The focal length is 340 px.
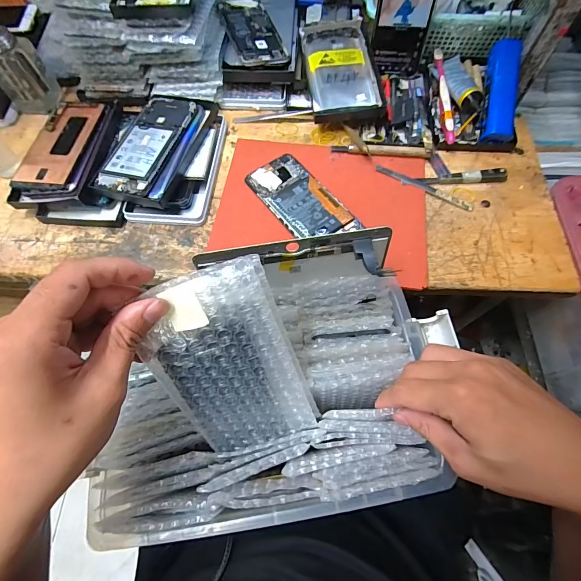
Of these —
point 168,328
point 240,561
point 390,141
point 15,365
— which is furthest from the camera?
point 390,141

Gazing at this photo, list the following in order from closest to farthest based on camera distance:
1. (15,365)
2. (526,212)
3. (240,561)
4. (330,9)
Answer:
1. (15,365)
2. (240,561)
3. (526,212)
4. (330,9)

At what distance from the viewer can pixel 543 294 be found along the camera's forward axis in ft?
1.242

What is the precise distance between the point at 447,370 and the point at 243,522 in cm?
20.3

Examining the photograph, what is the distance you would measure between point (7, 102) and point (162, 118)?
244 millimetres

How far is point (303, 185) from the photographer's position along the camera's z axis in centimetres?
42.1

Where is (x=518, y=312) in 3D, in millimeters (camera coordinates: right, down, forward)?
(368, 35, 548)

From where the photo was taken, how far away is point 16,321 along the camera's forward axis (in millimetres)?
160

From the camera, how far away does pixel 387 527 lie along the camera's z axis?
34.1 centimetres

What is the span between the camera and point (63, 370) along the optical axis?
171 mm

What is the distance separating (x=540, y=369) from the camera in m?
0.504

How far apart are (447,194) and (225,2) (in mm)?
419

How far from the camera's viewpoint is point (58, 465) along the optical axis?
0.167 m

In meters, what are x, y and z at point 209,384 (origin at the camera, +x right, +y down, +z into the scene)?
(-0.060, 0.070, 0.252)

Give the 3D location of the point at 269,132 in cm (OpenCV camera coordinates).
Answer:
(-2.9, -22.2, 47.8)

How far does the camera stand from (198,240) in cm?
41.0

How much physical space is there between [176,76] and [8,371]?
44.2 centimetres

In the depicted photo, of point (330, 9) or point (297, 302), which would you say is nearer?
point (297, 302)

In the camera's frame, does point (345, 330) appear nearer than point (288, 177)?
Yes

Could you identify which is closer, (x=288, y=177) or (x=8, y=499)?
(x=8, y=499)

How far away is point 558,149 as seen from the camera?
56.2 cm

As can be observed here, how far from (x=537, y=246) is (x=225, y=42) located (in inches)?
18.93

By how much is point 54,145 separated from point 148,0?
206 mm
